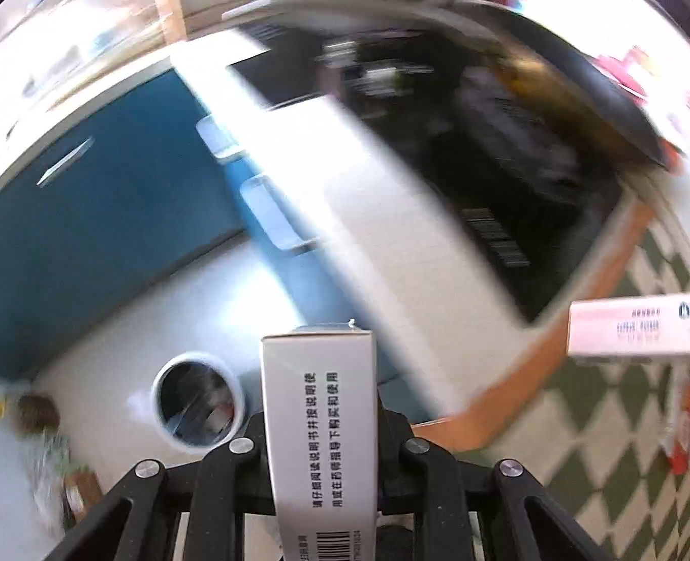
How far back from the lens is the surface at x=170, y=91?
0.503 m

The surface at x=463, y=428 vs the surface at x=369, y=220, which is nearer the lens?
The surface at x=463, y=428

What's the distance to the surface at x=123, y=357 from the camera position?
0.923 m

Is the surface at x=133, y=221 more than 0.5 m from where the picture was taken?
Yes

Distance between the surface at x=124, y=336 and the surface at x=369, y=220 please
1.120 m

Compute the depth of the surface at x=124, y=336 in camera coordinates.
0.955 m

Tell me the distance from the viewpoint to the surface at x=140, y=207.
0.708 m

